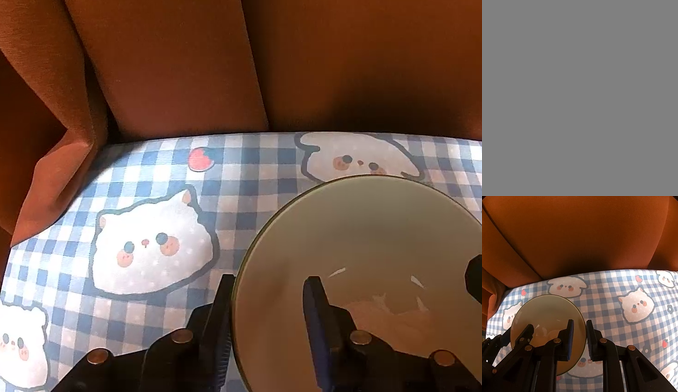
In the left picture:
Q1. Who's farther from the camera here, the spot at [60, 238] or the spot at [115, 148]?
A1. The spot at [115, 148]

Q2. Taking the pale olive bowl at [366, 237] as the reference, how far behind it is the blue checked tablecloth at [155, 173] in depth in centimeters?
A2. 10.9 centimeters

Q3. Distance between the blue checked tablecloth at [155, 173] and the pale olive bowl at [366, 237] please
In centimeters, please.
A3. 17.6 centimeters

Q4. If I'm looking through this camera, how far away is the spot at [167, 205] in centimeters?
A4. 21.7 centimeters

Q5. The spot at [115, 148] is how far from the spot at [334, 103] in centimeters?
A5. 20.4 centimeters

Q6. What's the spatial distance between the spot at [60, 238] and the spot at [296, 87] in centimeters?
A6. 23.3 centimeters

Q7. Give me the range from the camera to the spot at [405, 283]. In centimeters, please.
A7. 12.1 centimeters

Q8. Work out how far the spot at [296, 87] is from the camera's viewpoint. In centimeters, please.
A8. 19.9 centimeters

